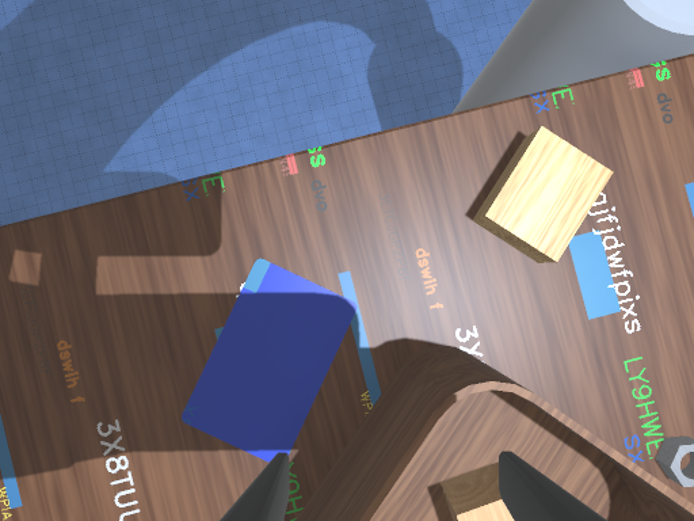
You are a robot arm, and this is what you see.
Which direction along each gripper axis, and how far, to get the fingertips on the cube at (476, 495)? Answer in inches. Round it.
Answer:
2 in right, then 2 in down, then 3 in forward
Does the block at (542, 196) lie on the left-hand or right-hand side of the gripper?
Answer:
right
How far is the nut at (672, 457) in front of your fingers, counting only the gripper's forward direction? Answer in inches. Round it.
Answer:
4 in
In this picture, the nut at (672, 457) is left of the gripper or right?
Answer:
right
Does the card at (269, 361) lie left or right of the jaws?
Answer:
left
Find: distance between gripper tips and pixel (462, 471). Answer in inches. Round it.
Answer:
5 in
Tool tip moves 3 in along its heading. Still short of the block at (542, 196) afterwards?
Answer:
yes
